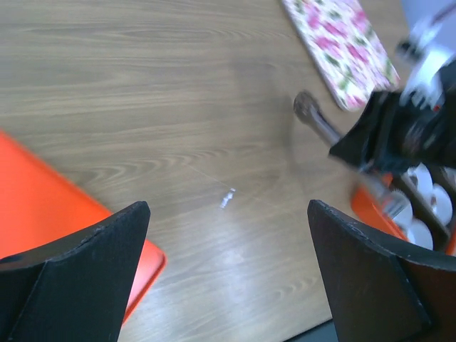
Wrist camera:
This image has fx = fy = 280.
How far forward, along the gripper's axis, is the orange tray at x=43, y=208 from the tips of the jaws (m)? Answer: 0.099 m
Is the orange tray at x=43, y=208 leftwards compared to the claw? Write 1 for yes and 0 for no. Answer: 1
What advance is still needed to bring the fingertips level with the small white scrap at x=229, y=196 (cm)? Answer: 16.7 cm
